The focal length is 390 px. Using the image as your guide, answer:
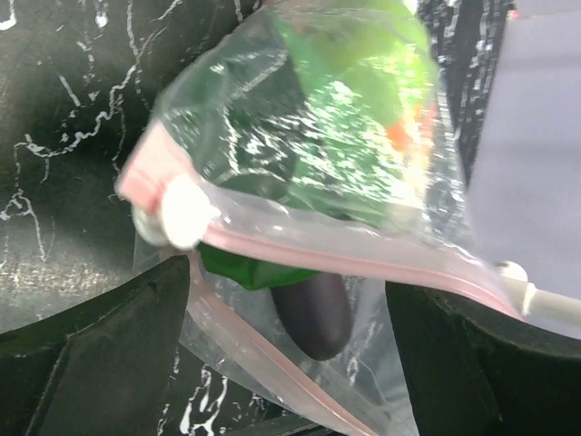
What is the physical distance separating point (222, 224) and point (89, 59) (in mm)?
165

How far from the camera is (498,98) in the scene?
750mm

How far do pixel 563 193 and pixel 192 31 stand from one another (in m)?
0.677

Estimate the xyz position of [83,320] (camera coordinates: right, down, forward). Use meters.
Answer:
(-0.046, 0.023, 0.087)

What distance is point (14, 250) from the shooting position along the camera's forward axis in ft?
0.680

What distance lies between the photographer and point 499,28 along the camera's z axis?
70.6 cm

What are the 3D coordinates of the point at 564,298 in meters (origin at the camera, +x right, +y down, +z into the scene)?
(0.260, 0.076, 0.367)

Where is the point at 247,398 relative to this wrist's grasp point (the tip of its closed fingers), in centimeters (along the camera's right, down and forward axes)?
(-3.8, 14.9, 21.4)

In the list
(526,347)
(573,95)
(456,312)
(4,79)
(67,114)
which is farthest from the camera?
(573,95)

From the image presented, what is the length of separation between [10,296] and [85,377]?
0.173 metres

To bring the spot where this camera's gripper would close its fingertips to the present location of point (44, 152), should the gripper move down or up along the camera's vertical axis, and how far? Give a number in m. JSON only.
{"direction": "up", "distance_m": 0.055}

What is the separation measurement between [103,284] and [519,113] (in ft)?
2.538

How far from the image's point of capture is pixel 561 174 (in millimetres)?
674

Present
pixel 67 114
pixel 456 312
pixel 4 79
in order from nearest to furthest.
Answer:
1. pixel 456 312
2. pixel 4 79
3. pixel 67 114

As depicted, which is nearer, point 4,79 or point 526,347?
point 526,347

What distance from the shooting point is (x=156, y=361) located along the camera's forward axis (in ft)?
0.384

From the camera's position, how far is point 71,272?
231 millimetres

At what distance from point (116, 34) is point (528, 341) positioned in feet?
0.821

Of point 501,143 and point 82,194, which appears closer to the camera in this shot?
point 82,194

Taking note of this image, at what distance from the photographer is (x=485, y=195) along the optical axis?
2.461 feet

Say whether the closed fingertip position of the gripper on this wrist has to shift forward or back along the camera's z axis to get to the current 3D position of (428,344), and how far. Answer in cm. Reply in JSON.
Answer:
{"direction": "back", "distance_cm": 4.5}

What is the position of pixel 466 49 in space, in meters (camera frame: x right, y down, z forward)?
(0.274, -0.263, 0.609)

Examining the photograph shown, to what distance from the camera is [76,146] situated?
22.2cm

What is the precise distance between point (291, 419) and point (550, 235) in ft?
1.787

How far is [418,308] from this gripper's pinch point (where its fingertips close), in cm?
5.4

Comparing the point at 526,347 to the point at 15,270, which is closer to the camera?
the point at 526,347

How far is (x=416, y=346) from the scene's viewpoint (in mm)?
114
